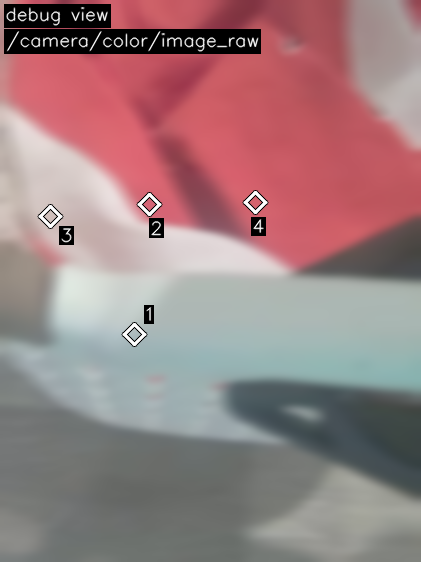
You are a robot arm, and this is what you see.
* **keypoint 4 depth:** 19 cm
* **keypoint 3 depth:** 19 cm
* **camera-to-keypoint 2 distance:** 19 cm
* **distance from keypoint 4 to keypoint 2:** 3 cm
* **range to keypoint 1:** 7 cm
